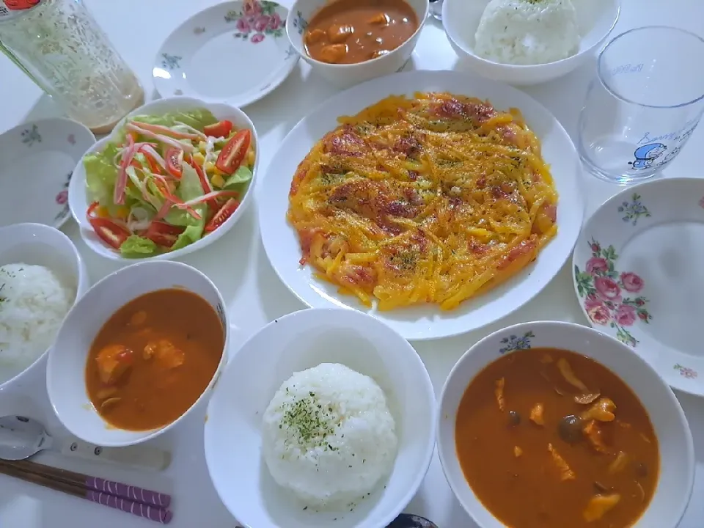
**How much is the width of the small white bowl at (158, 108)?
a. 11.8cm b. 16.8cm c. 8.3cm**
b

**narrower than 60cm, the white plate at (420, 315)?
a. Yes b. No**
a

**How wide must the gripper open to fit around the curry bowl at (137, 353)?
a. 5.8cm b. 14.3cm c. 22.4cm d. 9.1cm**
b

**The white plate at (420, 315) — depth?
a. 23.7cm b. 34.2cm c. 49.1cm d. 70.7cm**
c

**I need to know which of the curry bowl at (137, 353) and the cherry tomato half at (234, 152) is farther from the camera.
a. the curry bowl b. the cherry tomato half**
b

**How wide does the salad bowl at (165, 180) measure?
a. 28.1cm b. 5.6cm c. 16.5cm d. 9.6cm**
c

